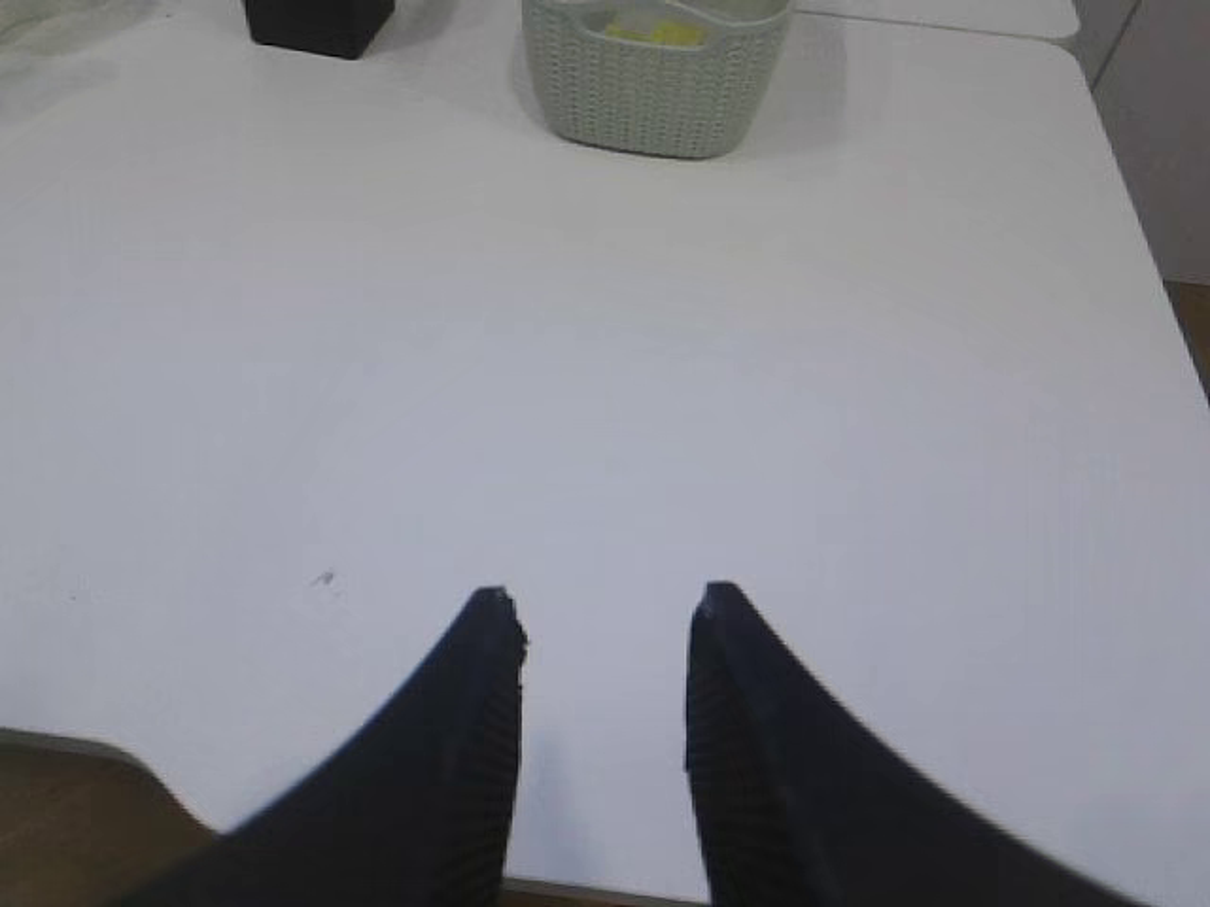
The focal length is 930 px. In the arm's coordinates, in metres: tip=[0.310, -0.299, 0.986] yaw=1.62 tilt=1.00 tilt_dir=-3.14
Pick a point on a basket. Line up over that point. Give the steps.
Basket: pixel (653, 78)
Going straight down, the gripper lands at: (548, 856)
Gap right in the picture ≈ 0.052 m
Gap up in the picture ≈ 0.383 m
Picture right, in the arm's axes = (cos(yaw), sin(yaw)) = (cos(1.62), sin(1.62)) = (-0.049, 0.999)
Picture up, in the arm's axes = (-sin(yaw), cos(yaw)) = (-0.999, -0.049)
Move = gap right × picture right + gap up × picture up = 0.052 × (-0.049, 0.999) + 0.383 × (-0.999, -0.049) = (-0.385, 0.033) m
Goal = tip + move = (0.310, -0.299) + (-0.385, 0.033) = (-0.075, -0.266) m
Distance to move = √((-0.385)² + 0.033²) = 0.386 m
Lined up before the move (within 0.02 m)? 0.386 ≥ 0.02, so no
